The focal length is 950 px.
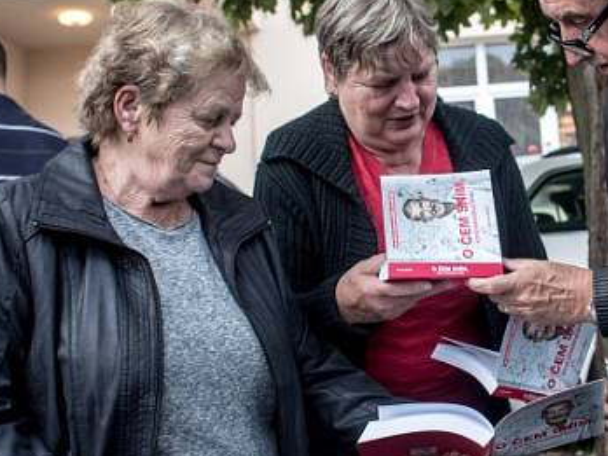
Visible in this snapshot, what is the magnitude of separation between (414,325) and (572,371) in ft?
1.20

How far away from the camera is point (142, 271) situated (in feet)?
6.13

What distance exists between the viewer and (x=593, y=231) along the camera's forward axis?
440 cm

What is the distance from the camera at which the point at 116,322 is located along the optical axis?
1806 mm

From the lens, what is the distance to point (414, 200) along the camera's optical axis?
1873 mm

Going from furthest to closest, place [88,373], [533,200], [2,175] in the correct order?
[533,200], [2,175], [88,373]

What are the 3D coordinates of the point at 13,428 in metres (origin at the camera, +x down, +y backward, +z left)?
(0.35, -1.78, 0.50)

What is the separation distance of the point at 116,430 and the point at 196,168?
1.71 feet

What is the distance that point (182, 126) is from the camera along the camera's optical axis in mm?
1932

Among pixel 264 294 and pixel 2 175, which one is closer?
pixel 264 294

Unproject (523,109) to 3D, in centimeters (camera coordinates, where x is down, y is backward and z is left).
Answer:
(-153, -1199, -283)

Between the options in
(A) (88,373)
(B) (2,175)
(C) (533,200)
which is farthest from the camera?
(C) (533,200)

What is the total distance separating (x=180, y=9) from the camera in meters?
1.99

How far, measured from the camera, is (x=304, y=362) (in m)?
2.09

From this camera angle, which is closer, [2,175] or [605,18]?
[605,18]

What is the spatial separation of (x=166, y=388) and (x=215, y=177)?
47 centimetres

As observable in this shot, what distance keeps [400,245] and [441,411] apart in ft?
1.18

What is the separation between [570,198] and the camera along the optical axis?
7193mm

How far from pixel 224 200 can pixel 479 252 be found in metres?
0.58

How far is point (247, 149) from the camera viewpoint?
1094cm

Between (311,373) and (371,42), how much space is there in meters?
0.72

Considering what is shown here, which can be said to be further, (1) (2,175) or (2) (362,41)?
(1) (2,175)

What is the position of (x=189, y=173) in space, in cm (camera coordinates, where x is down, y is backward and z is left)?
(-11, -195, 22)
